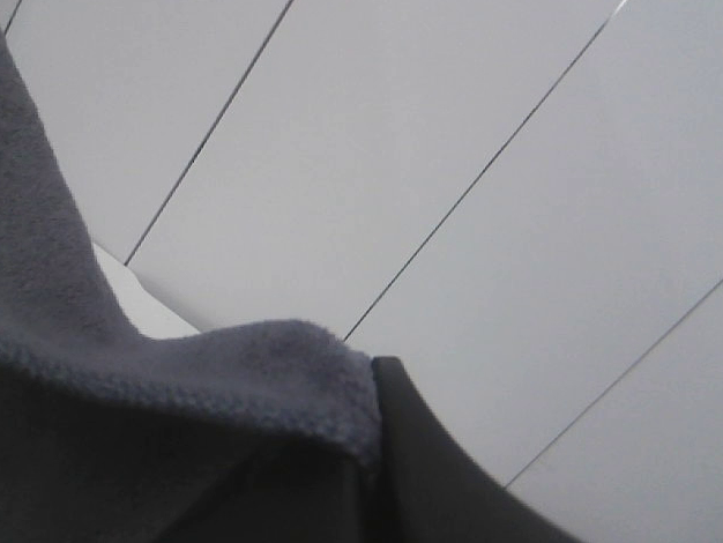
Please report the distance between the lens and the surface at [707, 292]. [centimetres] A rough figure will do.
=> The surface at [707, 292] has a depth from the camera of 80 cm.
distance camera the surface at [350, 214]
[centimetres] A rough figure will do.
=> The surface at [350, 214] is at a depth of 84 cm.
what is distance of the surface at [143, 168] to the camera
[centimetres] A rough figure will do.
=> Measured from the camera, the surface at [143, 168] is 87 cm away.
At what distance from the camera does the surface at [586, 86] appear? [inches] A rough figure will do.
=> Along the camera's viewing axis, the surface at [586, 86] is 29 in out.
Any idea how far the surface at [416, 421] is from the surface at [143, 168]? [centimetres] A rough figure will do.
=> The distance separating the surface at [416, 421] and the surface at [143, 168] is roughly 87 cm.
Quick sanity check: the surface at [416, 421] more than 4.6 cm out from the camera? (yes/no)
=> Yes.
